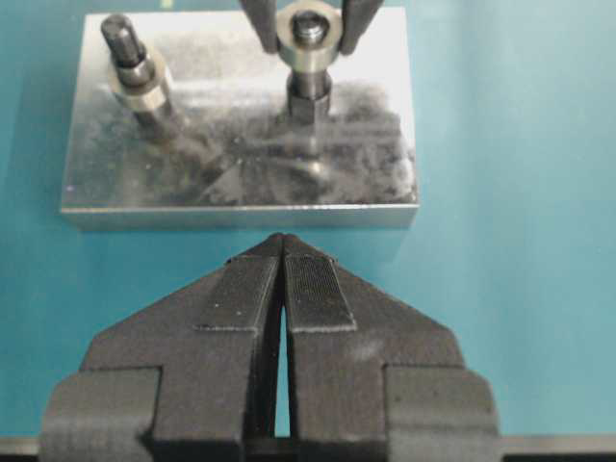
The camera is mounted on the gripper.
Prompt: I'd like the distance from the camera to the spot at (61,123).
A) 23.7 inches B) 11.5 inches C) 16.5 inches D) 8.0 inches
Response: B)

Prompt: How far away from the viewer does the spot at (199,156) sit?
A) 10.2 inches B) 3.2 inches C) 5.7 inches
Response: A)

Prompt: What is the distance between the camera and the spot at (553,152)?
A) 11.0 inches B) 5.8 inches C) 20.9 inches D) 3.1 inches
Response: A)

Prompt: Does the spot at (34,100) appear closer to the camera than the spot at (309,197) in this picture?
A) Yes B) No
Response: B)

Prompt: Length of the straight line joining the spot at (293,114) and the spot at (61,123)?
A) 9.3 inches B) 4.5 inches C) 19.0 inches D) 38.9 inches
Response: B)

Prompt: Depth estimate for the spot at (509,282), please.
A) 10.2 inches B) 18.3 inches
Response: A)

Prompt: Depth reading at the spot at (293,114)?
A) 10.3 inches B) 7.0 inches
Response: A)

